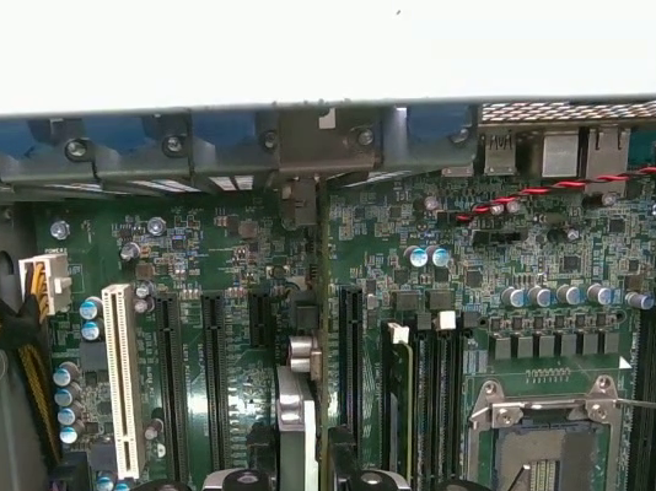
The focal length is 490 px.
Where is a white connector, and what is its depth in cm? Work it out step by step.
Location: (117, 296)
Opposite edges: (116, 285), (132, 477)
Span in the image = √((132 − 116)² + (477 − 285)²) = 193 px
True span ≈ 8.6 cm
Distance from the camera = focal length × true span ÷ span in the image = 490 × 8.6 ÷ 193 = 21.8 cm
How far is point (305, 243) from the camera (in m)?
0.216
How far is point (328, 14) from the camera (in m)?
0.060
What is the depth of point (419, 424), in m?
0.229
